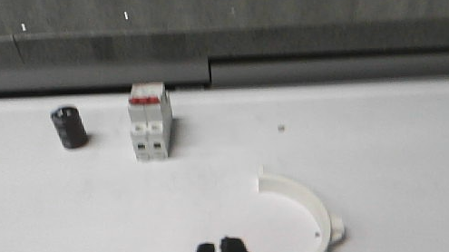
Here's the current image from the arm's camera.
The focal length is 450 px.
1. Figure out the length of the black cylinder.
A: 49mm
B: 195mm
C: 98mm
A
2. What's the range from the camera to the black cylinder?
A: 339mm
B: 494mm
B
